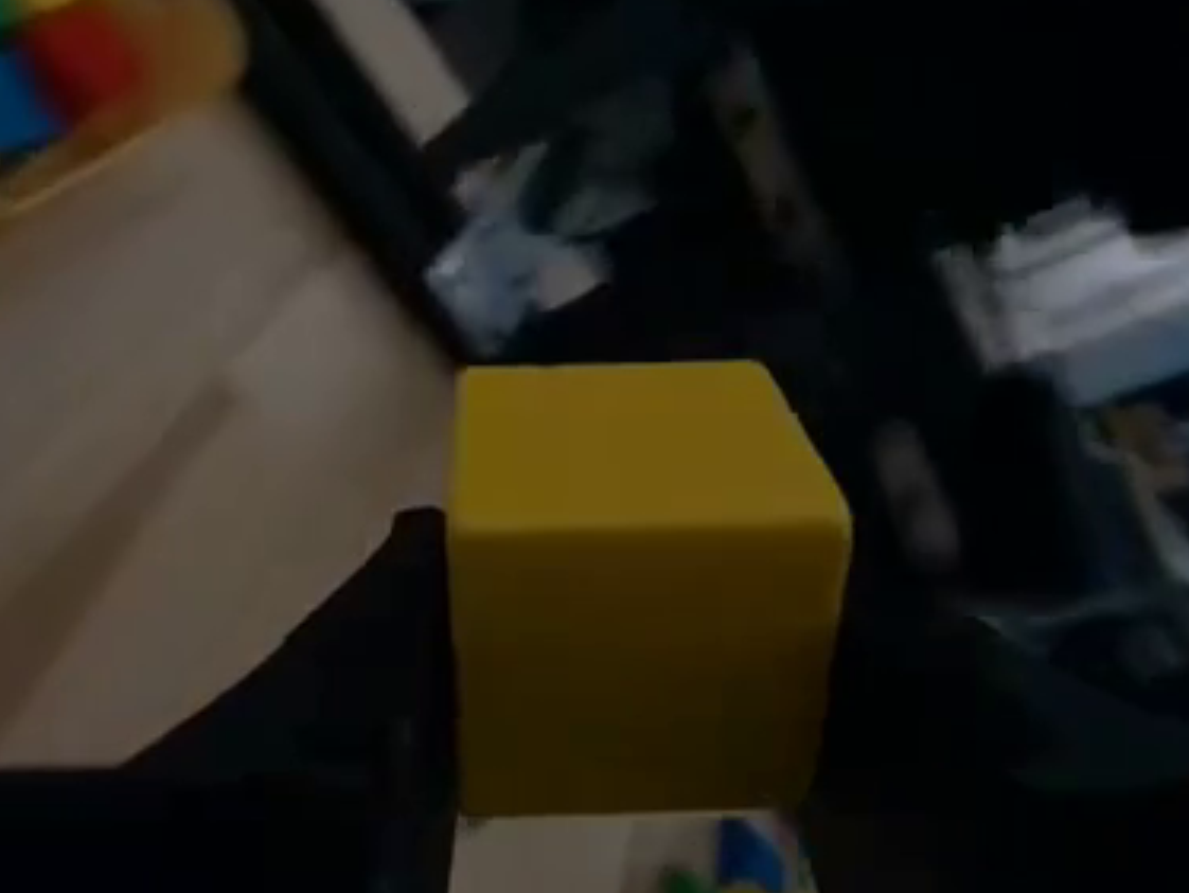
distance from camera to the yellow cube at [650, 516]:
7.8 cm
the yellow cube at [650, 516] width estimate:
3.0 cm
